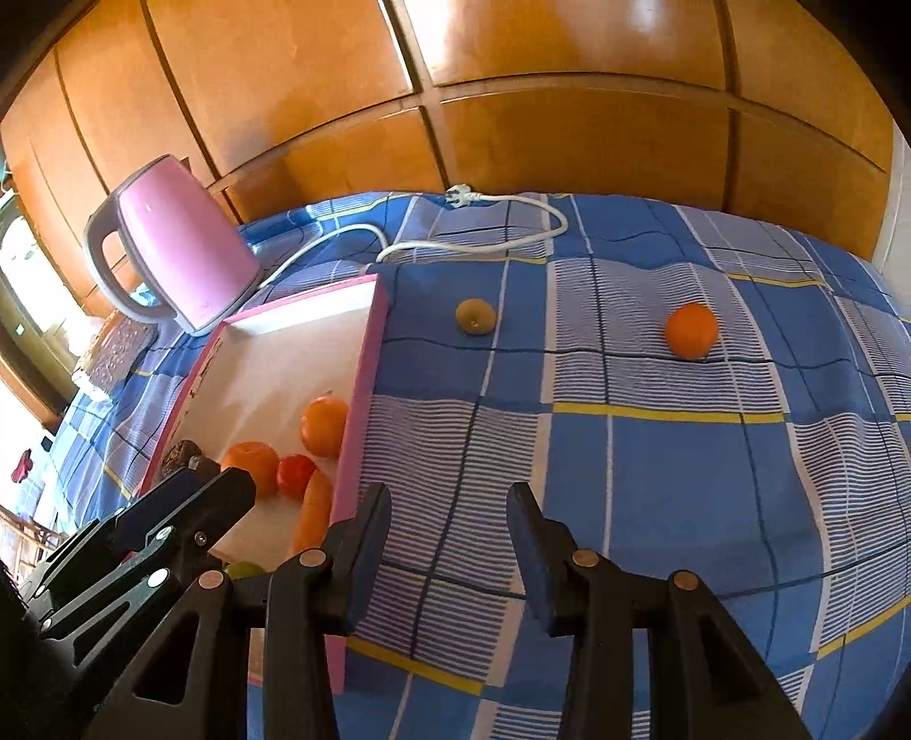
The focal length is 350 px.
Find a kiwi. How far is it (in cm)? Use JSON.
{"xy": [476, 316], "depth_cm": 24.3}
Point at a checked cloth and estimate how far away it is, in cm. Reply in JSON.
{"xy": [655, 456], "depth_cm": 16.4}
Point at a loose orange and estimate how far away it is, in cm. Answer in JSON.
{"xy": [690, 331], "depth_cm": 17.9}
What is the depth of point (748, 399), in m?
0.163
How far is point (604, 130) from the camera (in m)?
0.291
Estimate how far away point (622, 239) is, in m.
0.281
